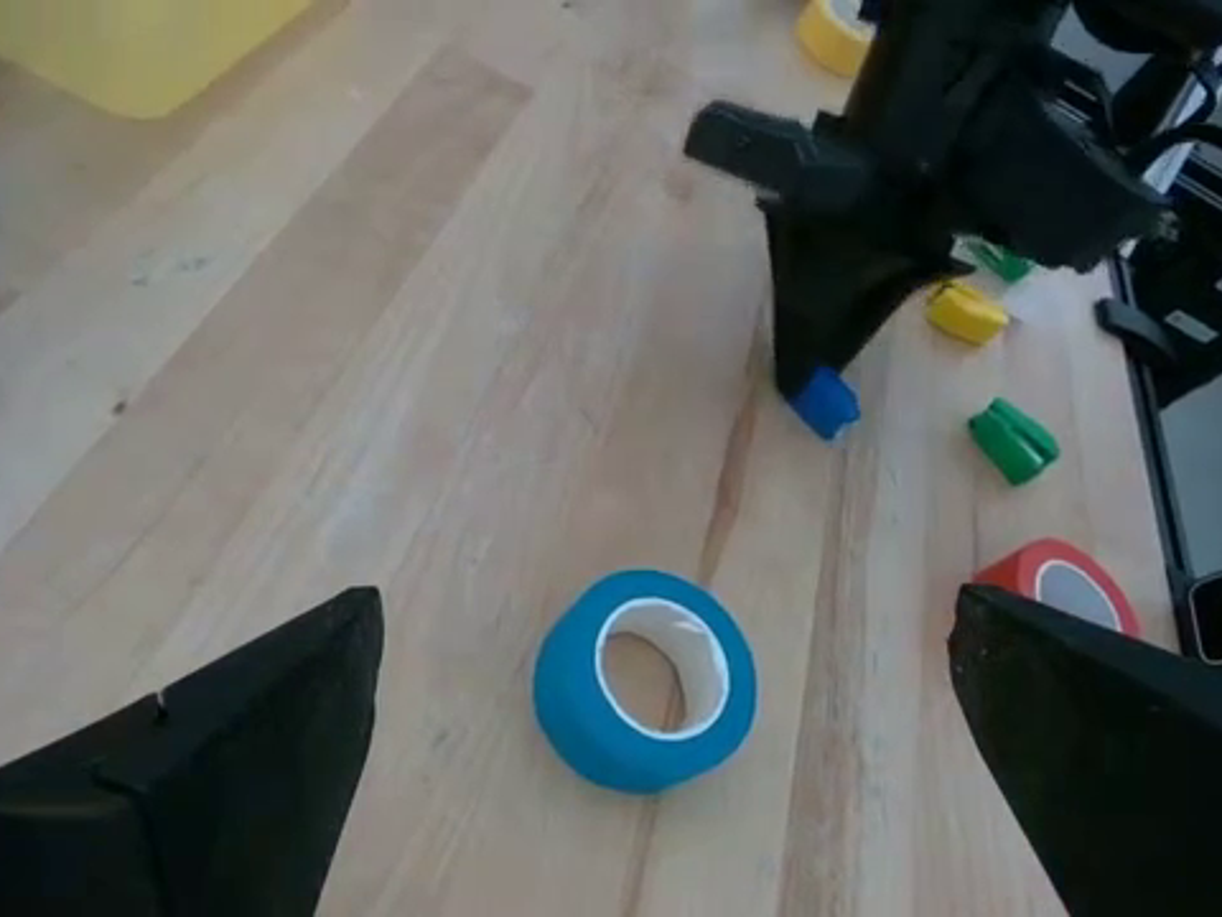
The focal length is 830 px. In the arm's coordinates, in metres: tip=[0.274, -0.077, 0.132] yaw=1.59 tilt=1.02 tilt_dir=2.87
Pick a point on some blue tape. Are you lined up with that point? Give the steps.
Blue tape: at (645, 673)
Going straight down, the gripper lands at: (405, 818)
Offset right in the image ~ 0.069 m
Offset up in the image ~ 0.048 m
Image right, in the arm's axes = (cos(yaw), sin(yaw)) = (cos(1.59), sin(1.59)) = (-0.019, 1.000)
Image up, in the arm's axes = (-sin(yaw), cos(yaw)) = (-1.000, -0.019)
Move = offset right * image right + offset up * image up = 0.069 * (-0.019, 1.000) + 0.048 * (-1.000, -0.019) = (-0.049, 0.068) m
Goal = tip + move = (0.274, -0.077) + (-0.049, 0.068) = (0.225, -0.009) m
Length of the move = sqrt((-0.049)**2 + 0.068**2) = 0.084 m
Lined up (within 0.02 m)? 0.084 >= 0.02, so no
